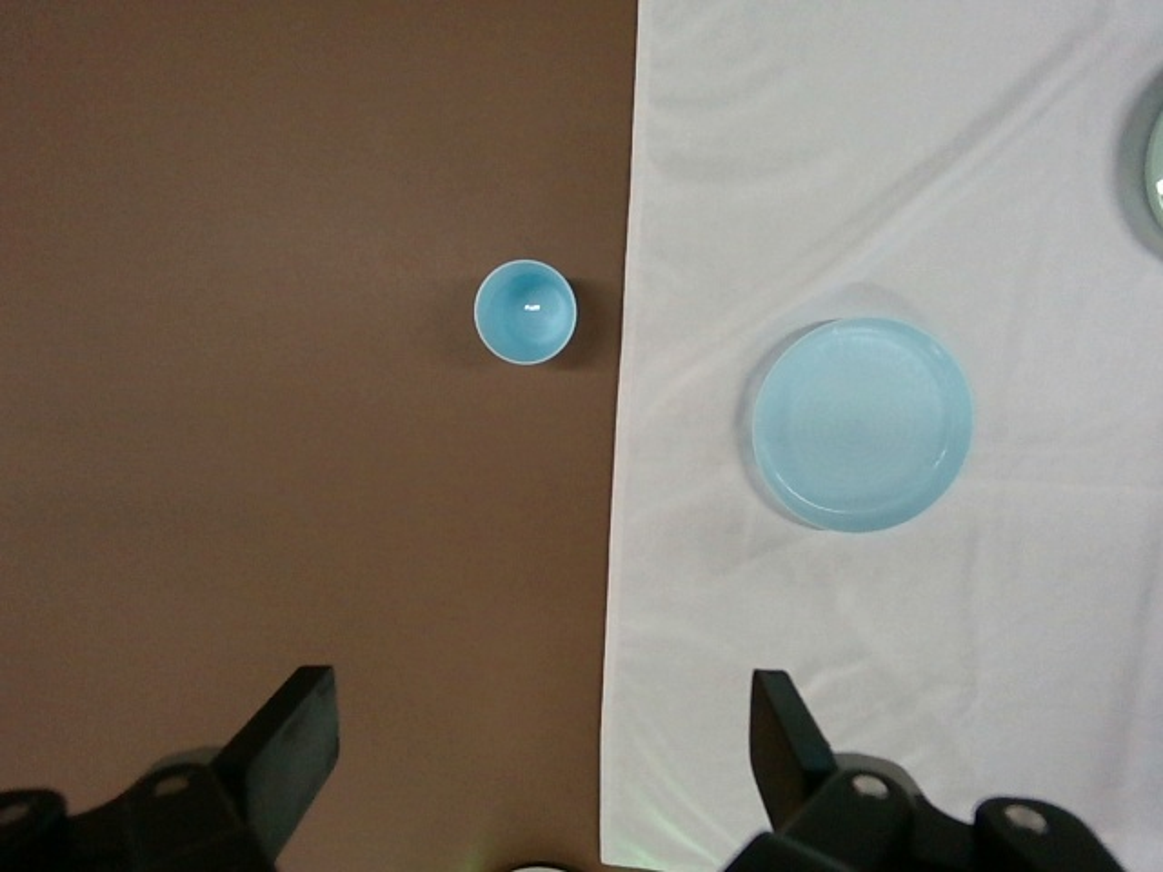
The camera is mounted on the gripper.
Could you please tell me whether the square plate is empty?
The plate is actually round, and it is empty.
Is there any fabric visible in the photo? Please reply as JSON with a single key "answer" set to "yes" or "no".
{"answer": "yes"}
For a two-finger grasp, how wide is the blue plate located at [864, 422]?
around 19.2 cm
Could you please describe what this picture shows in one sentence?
Seen from above between two black gripper fingers, a small blue cup sits on a brown surface beside a white cloth holding a light blue plate, with part of a pale green object at the right edge.
